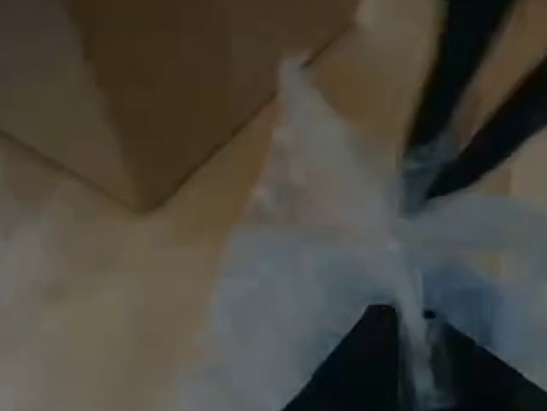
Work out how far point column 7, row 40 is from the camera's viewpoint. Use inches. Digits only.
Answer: 12.6
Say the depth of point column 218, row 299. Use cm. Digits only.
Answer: 33.4
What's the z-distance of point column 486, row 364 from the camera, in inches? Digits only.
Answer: 3.0
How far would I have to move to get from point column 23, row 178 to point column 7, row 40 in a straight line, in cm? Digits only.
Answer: 12.0
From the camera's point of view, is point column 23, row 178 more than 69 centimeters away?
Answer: no
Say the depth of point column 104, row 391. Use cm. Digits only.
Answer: 30.7
